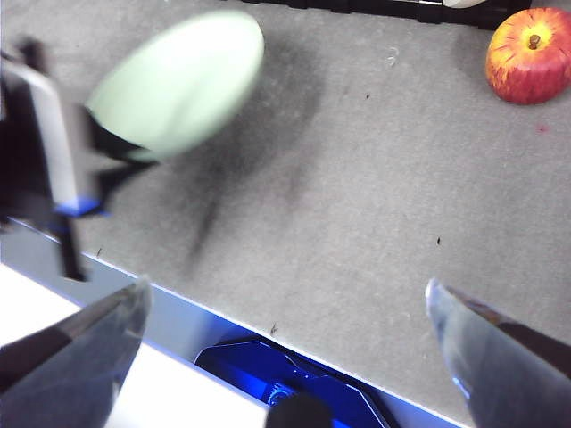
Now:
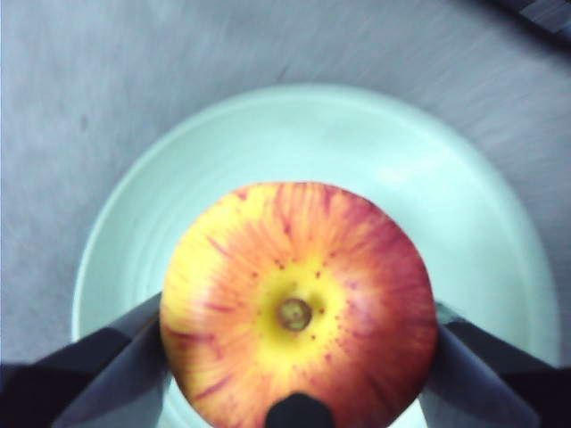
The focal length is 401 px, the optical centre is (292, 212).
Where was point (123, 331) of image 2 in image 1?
on the gripper
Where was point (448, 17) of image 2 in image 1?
[278, 18]
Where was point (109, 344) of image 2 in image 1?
on the gripper
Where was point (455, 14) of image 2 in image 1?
[281, 15]
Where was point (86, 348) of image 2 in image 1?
on the gripper
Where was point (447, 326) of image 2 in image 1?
on the gripper
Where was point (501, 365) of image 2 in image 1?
on the gripper
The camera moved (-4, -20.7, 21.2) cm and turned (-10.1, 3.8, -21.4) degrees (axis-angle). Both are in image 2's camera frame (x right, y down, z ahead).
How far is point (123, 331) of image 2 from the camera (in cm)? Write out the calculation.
Same point in image 1: it moves with the camera, so can't triangulate
Estimated depth: about 9.9 cm
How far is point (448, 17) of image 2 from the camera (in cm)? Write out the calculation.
Same point in image 1: (278, 18)
Lens distortion: small
With the camera's turn undone = (278, 18) rotated by (10.1, -3.8, 21.4) degrees = (343, -72)
Parallax in x = 343 - 448 = -105 px
Pixels from centre = 343 - 292 = 51 px
Depth = (focal length * move right - pixels from centre * move ahead) / parallax = (401 * (-4) - 51 * 21.2) / (-105) = (-1604 - 1081.2) / (-105) = -2685.2 / (-105) = 25.6 cm
